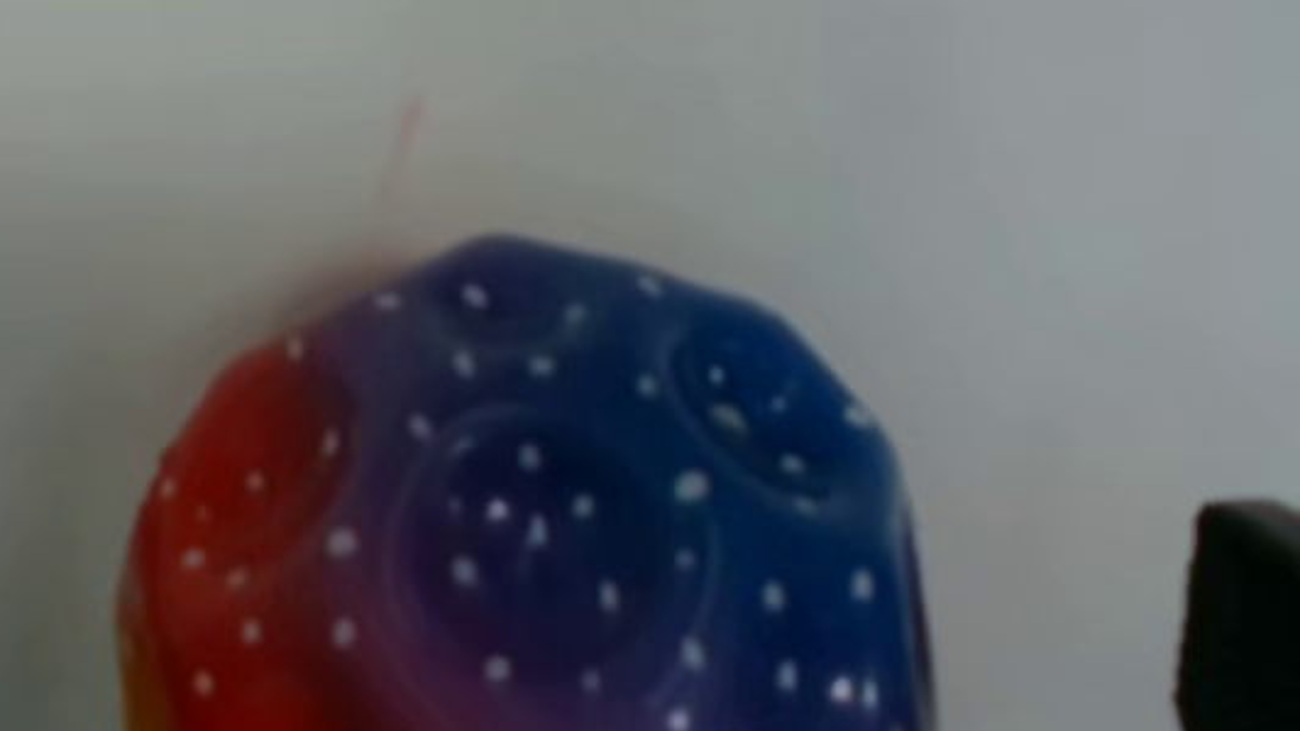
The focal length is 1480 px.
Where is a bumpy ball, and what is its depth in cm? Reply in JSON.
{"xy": [526, 551], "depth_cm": 10.1}
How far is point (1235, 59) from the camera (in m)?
0.147
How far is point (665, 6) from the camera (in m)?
0.143
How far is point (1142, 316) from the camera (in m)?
0.153
